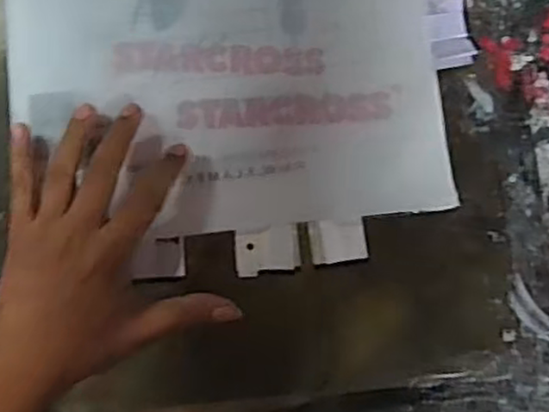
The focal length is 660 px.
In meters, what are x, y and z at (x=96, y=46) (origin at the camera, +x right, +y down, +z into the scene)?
(-0.127, -0.114, 0.452)

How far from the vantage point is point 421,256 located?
24.03 inches

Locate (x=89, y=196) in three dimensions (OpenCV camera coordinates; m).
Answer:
(-0.119, -0.007, 0.414)

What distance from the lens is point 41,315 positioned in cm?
39.3

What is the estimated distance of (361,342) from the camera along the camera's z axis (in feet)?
2.064

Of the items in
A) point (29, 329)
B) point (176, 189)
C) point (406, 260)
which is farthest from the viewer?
point (406, 260)

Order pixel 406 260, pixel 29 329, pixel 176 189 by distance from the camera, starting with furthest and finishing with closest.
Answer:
pixel 406 260, pixel 176 189, pixel 29 329

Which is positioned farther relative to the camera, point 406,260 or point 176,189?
point 406,260

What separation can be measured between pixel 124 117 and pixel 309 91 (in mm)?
130

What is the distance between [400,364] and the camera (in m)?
0.618

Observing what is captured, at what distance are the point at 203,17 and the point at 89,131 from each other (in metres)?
0.118

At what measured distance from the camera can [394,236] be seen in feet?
2.028

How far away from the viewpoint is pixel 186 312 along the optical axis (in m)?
0.428

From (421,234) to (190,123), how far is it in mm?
255

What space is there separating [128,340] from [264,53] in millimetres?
215

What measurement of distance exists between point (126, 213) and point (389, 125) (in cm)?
19.1

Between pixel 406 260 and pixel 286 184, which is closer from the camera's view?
pixel 286 184

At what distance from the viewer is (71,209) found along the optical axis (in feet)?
1.336

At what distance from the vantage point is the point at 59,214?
0.406m

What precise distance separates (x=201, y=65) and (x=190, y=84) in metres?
0.017

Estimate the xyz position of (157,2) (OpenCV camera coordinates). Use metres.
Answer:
(-0.085, -0.148, 0.460)

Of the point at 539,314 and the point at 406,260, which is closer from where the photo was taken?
the point at 539,314

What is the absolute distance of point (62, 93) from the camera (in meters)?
0.446
